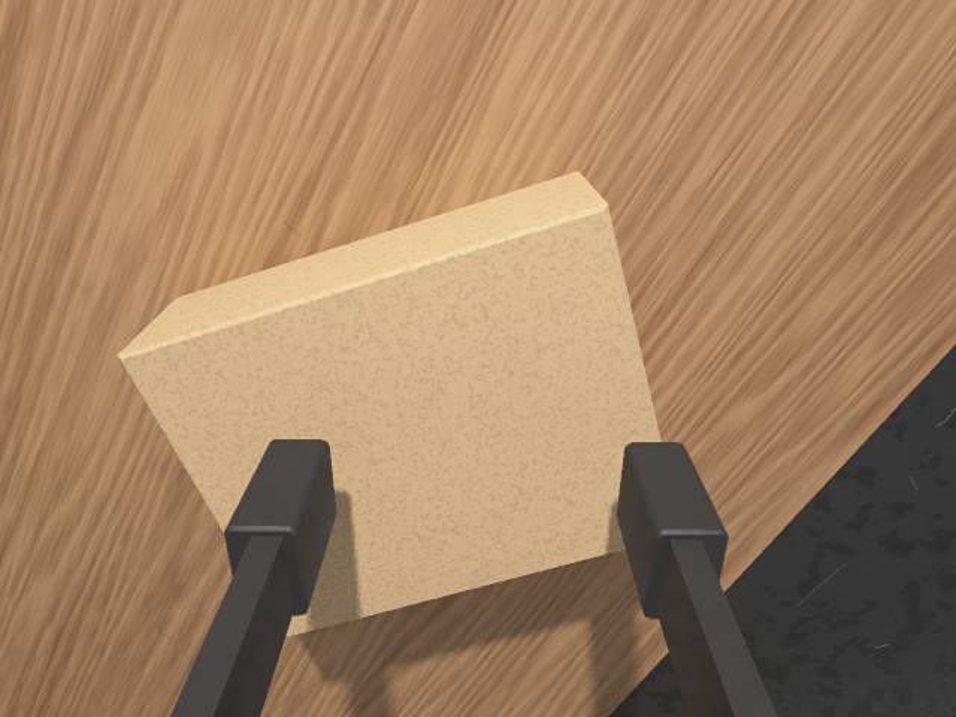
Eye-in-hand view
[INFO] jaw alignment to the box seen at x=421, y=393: Left by 0.011 metres / up by 0.011 metres.
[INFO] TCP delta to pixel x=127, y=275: Left by 0.079 metres / up by 0.025 metres / forward by 0.043 metres.
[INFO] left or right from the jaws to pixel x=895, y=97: Right.
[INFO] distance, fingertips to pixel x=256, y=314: 0.051 metres.
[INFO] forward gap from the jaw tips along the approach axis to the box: 0.013 metres.
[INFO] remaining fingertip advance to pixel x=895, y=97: 0.050 metres.
